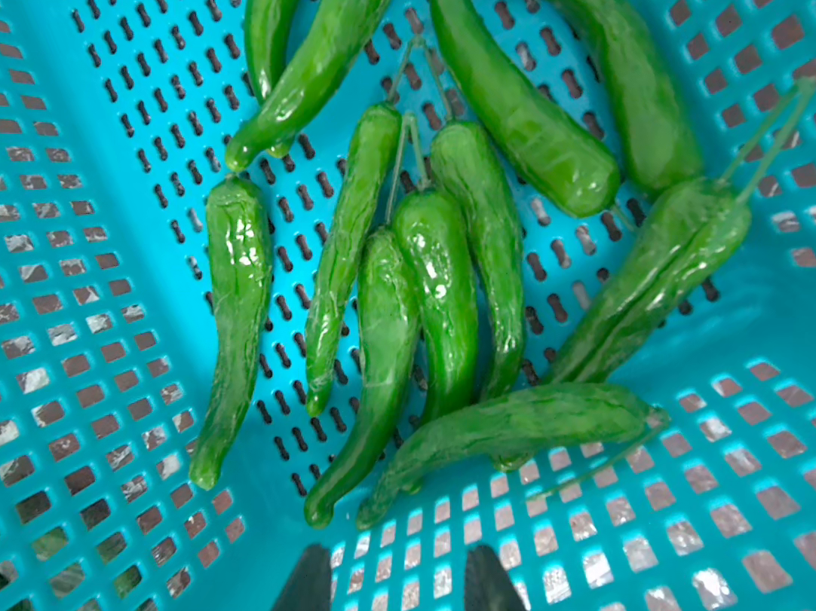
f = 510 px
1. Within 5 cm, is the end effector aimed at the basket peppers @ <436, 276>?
Yes
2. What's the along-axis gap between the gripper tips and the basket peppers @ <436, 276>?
75 mm
